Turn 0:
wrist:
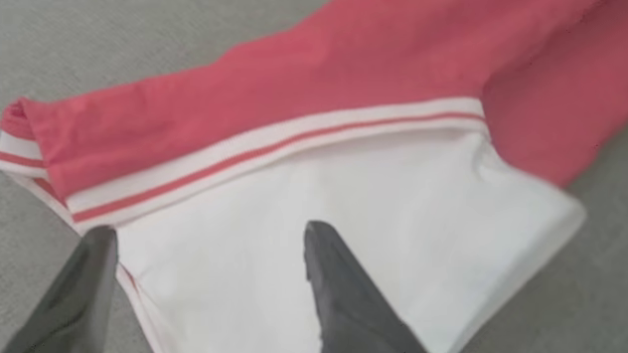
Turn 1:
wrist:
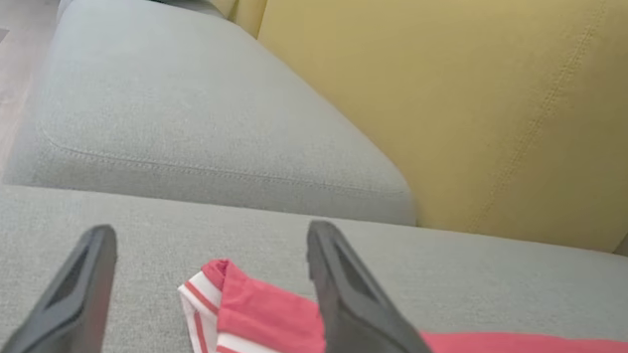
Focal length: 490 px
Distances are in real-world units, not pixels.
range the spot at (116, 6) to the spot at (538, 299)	45 inches
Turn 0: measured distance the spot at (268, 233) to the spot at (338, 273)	3 inches
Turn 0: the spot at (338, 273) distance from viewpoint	3 inches
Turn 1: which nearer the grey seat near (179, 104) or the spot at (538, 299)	the spot at (538, 299)
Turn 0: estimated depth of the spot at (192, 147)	7 inches
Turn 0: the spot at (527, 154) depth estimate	8 inches
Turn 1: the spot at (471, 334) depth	13 inches
